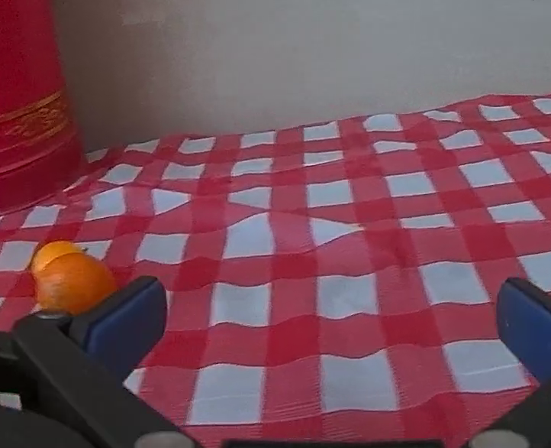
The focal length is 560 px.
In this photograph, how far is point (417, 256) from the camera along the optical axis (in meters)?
0.303

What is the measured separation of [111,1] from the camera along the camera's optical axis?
0.495 meters

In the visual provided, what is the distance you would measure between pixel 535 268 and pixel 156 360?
0.196m

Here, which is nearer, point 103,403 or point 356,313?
point 103,403

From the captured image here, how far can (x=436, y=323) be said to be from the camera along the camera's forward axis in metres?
0.253

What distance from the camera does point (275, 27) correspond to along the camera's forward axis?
50.3 cm

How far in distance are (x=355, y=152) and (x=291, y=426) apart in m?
0.270

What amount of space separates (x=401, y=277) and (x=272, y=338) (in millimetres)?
76

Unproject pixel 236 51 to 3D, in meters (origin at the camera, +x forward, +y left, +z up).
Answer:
(0.514, 0.038, 0.160)

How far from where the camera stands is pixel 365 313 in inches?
10.56

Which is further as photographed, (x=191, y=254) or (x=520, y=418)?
(x=191, y=254)

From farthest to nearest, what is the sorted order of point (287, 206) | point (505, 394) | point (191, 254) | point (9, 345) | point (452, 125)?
point (452, 125), point (287, 206), point (191, 254), point (505, 394), point (9, 345)

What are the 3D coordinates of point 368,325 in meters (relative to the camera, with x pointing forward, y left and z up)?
(0.261, -0.042, -0.048)

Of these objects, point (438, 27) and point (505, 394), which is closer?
point (505, 394)

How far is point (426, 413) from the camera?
206 millimetres

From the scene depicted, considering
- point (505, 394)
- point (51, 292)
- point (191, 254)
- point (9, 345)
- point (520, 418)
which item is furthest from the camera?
point (191, 254)

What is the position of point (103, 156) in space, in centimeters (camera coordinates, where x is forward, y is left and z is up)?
(51.4, 16.2, 6.0)

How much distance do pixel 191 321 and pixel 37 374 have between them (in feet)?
0.677

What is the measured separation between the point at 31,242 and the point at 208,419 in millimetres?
220

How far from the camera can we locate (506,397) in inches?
8.03

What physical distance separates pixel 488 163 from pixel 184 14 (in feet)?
0.998

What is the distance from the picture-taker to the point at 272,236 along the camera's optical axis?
0.343m

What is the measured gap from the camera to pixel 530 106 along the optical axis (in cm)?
48.3
